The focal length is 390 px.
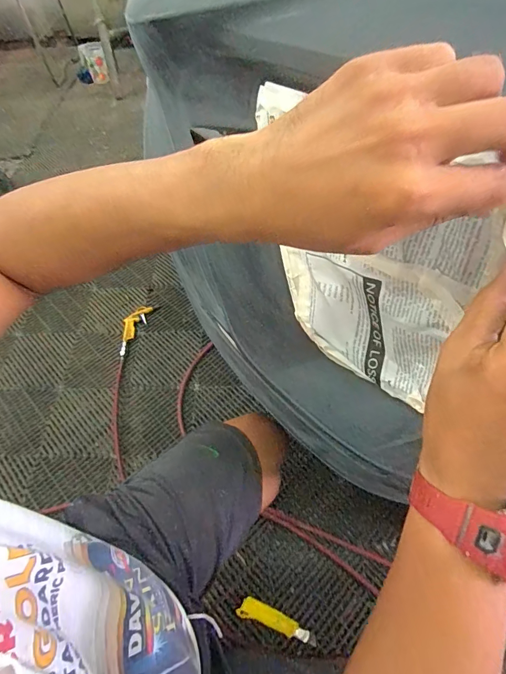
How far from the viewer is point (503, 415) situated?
19.1cm

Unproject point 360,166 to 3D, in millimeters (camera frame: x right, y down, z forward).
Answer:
(50, -80, 183)

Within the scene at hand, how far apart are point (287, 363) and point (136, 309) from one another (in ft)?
3.06

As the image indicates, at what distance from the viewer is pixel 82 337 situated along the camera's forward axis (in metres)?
1.24

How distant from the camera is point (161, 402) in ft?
3.64

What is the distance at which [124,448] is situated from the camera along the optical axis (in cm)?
103.3

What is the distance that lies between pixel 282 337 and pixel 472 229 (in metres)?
0.28

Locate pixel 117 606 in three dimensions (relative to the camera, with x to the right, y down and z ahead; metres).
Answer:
(-0.130, 0.259, 0.374)

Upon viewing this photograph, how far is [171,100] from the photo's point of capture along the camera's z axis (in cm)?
49.9

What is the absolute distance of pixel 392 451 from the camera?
0.43 m

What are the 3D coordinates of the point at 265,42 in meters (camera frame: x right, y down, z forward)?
(0.010, -0.252, 0.330)

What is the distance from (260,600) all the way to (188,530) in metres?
0.36

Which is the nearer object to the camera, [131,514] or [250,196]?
[250,196]

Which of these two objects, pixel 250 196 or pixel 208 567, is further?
pixel 208 567

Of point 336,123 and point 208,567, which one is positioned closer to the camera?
point 336,123

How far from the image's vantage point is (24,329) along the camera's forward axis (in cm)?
124.0

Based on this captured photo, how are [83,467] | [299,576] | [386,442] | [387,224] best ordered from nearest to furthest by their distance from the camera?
1. [387,224]
2. [386,442]
3. [299,576]
4. [83,467]

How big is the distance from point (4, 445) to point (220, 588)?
665mm

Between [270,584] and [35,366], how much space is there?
0.89 m

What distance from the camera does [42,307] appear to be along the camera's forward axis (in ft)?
4.22

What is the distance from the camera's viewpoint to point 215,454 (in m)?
0.65

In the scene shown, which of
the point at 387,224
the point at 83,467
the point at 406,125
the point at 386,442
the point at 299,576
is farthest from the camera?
the point at 83,467

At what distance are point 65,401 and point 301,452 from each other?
2.226ft
